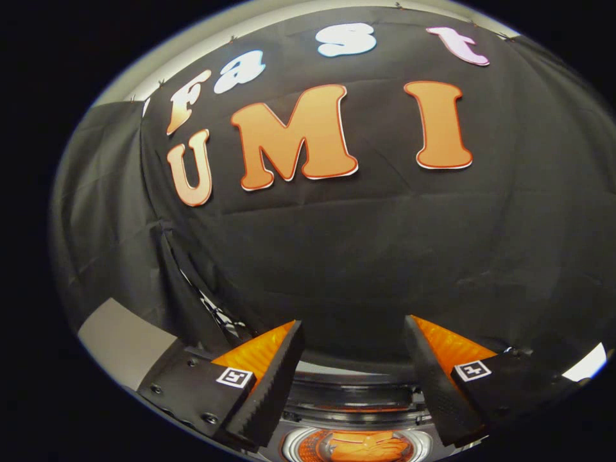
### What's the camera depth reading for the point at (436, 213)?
46.5 cm

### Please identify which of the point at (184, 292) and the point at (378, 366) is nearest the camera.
the point at (378, 366)

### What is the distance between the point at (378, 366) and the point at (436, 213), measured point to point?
68.6 cm

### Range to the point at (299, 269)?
66.8 cm

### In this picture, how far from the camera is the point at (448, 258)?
48.5 cm

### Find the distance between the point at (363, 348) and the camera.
70.6 cm

